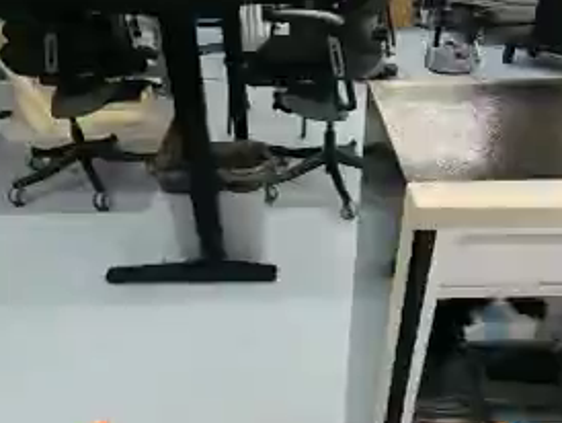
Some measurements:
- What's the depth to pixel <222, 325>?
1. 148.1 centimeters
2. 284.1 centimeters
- 1
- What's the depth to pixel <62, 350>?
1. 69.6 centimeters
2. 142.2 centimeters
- 2
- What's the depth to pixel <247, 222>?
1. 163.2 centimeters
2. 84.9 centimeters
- 1
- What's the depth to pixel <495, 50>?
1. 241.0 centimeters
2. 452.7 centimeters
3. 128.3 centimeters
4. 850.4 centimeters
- 2
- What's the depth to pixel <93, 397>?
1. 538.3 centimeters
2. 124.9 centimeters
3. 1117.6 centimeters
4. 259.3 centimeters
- 2
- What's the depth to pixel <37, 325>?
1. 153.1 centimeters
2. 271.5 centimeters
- 1
